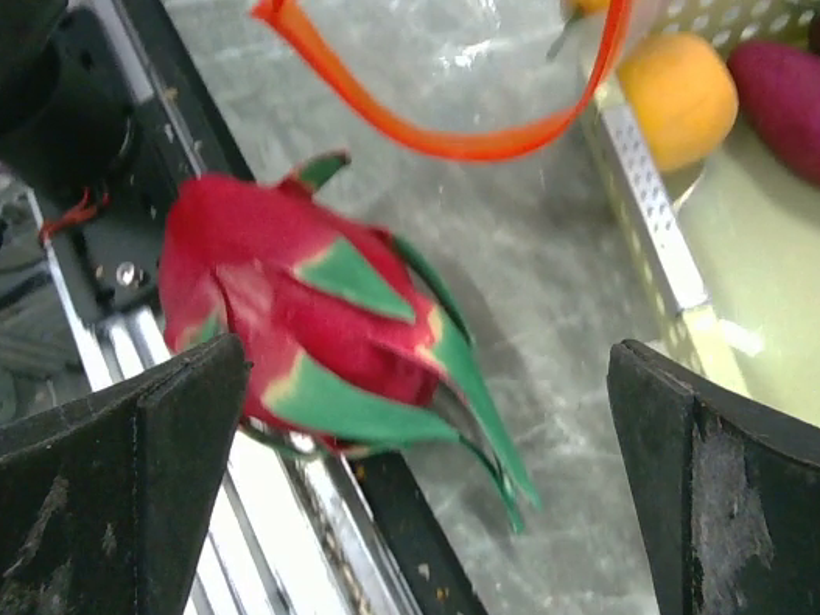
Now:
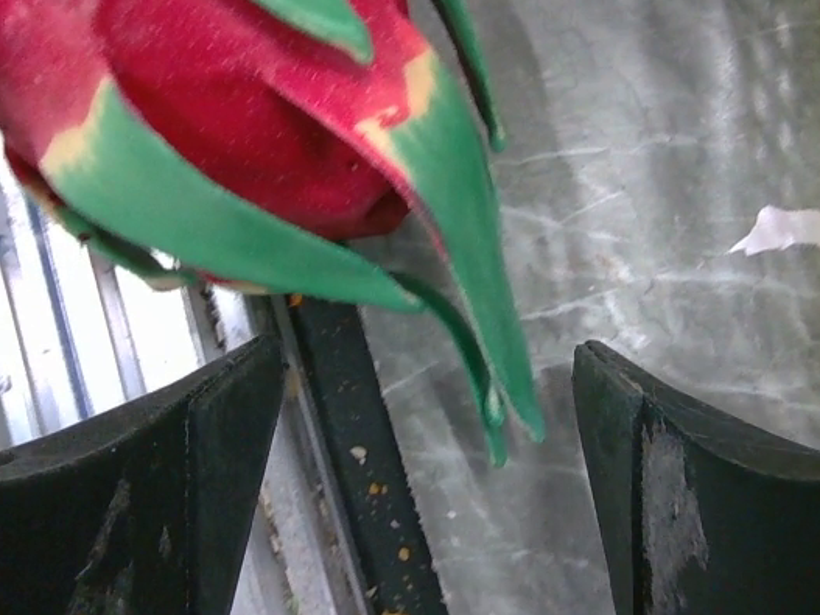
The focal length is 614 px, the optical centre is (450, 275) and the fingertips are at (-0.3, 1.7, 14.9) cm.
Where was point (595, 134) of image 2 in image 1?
[523, 327]
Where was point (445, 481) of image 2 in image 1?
[488, 564]
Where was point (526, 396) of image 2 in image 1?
[526, 477]
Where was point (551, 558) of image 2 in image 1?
[568, 597]
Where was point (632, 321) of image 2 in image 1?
[575, 429]
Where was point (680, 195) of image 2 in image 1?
[580, 350]
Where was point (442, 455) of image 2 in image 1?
[482, 546]
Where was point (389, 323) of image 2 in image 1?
[429, 466]
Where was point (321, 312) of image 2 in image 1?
[380, 475]
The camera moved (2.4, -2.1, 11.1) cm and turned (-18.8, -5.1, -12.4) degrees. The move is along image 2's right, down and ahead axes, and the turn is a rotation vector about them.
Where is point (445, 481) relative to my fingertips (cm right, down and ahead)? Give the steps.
Match in image 1: (488, 564)
Lens distortion: small
Corrected for the turn = (488, 564) rotated by (18.8, 5.1, 12.4) degrees = (500, 353)
Parallax in y = 353 - 481 = -128 px
Pixels from centre = 353 - 275 = 78 px
Depth = (focal length * move down - pixels from centre * move ahead) / parallax = (614 * (-2.1) - 78 * 11.1) / (-128) = (-1289.4 - 865.8) / (-128) = -2155.2 / (-128) = 16.8 cm
Right of the camera = (x - centre x) * depth / focal length = (445 - 450) * 16.8 / 614 = -0.1 cm
Down from the camera = (y - centre y) * depth / focal length = (481 - 275) * 16.8 / 614 = 5.6 cm
From the fingertips = (right, down, depth) - fingertips = (-0.1, 5.6, 16.8) - (-0.3, 1.7, 14.9) = (0.2, 3.9, 1.9) cm
Would the fingertips close on that exact spot? no
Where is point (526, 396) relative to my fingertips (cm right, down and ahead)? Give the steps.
Match in image 1: (526, 477)
Lens distortion: small
Corrected for the turn = (526, 477) rotated by (18.8, 5.1, 12.4) degrees = (554, 288)
Parallax in y = 288 - 396 = -108 px
Pixels from centre = 288 - 275 = 13 px
Depth = (focal length * move down - pixels from centre * move ahead) / parallax = (614 * (-2.1) - 13 * 11.1) / (-108) = (-1289.4 - 144.3) / (-108) = -1433.7 / (-108) = 13.3 cm
Right of the camera = (x - centre x) * depth / focal length = (526 - 450) * 13.3 / 614 = 1.6 cm
Down from the camera = (y - centre y) * depth / focal length = (396 - 275) * 13.3 / 614 = 2.6 cm
From the fingertips = (right, down, depth) - fingertips = (1.6, 2.6, 13.3) - (-0.3, 1.7, 14.9) = (1.9, 0.9, -1.6) cm
Would the fingertips close on that exact spot? yes
